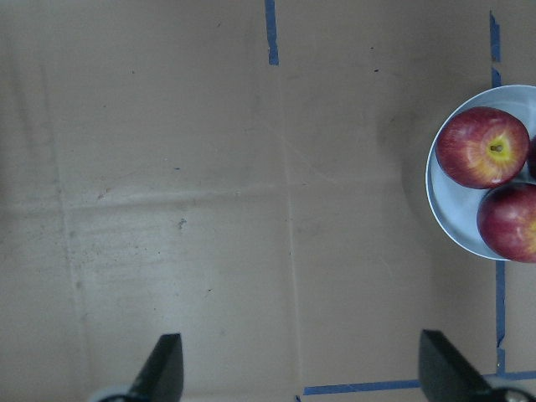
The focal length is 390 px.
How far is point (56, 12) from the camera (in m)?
0.414
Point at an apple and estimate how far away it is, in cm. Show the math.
Location: (482, 144)
Edges: (472, 188), (492, 108)
Size in the image = √((492 - 472)² + (188 - 108)²) = 82 px
Actual size ≈ 7.5 cm
Depth = focal length · actual size / size in the image = 390 · 7.5 / 82 = 35.7 cm
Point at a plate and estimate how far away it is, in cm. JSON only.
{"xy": [455, 203], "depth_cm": 41.6}
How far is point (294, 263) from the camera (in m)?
0.434
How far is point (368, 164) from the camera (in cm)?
42.3
